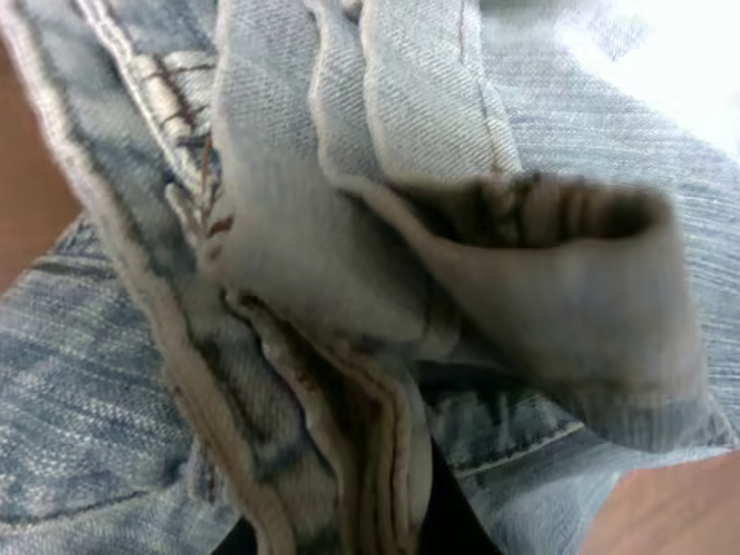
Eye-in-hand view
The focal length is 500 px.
how much to move the arm left or right and up or down so it lines up with the denim at <258, 295>
Report lengths in inches.
left 0.7; up 1.1

Estimate depth: the denim at <258, 295>. Report lengths in inches. Digits only.
3.7

